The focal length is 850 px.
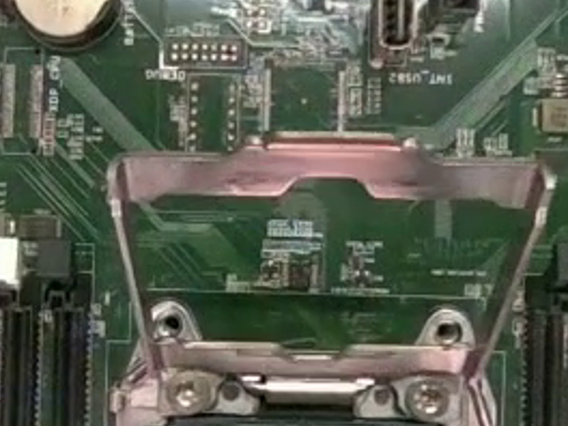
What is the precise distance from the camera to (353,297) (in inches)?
6.80

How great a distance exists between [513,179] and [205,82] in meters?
0.065

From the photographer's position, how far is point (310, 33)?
0.175 m

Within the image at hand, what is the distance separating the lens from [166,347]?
16.9cm

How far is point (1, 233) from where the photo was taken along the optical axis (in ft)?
0.561

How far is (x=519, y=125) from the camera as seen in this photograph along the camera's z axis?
17.5 cm

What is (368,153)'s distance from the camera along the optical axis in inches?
6.80

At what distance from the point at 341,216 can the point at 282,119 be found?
0.075 ft

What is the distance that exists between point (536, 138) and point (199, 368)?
8.3cm

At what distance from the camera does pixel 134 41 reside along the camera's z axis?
0.571 feet

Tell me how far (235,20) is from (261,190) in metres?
0.035

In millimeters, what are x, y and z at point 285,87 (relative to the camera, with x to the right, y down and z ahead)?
(0, -26, 174)

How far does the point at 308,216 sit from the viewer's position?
0.173m

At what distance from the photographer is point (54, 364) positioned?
0.169 metres

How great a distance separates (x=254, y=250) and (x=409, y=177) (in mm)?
35

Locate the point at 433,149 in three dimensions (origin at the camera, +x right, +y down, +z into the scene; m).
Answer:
(0.031, -0.013, 0.177)

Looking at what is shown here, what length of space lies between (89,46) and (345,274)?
7.0cm

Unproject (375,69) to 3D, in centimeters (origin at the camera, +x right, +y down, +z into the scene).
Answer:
(1.9, -2.9, 17.5)
